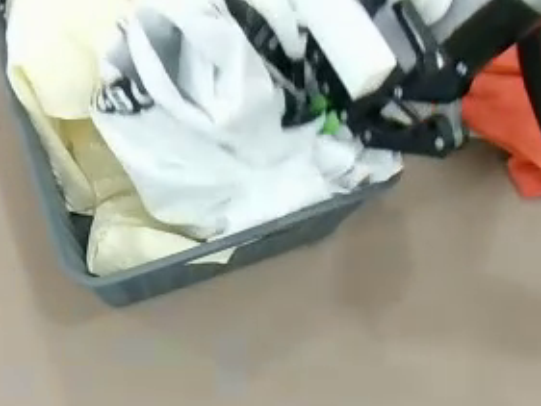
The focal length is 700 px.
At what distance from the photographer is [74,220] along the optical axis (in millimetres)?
475

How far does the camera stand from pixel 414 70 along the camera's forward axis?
30.5 centimetres

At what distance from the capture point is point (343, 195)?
1.401 feet

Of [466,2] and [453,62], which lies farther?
[453,62]

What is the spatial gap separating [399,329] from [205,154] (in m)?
0.237

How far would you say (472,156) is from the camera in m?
0.593

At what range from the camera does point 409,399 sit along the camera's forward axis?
1.704ft

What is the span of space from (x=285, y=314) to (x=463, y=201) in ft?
0.597

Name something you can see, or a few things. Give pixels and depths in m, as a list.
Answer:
- yellow cloth (68, 35): 0.414 m

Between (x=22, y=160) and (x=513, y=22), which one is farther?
(x=22, y=160)

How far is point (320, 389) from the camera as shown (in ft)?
1.680

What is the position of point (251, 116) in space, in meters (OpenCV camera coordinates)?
(-0.009, -0.046, 0.366)

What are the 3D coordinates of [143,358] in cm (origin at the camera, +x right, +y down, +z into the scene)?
(-9.3, 11.5, 50.1)

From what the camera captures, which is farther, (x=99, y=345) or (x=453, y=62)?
(x=99, y=345)

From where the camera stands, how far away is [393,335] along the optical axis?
533mm

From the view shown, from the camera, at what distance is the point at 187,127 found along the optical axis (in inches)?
14.51

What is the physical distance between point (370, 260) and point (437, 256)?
5.8 cm

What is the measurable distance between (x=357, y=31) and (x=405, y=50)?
3.3 centimetres
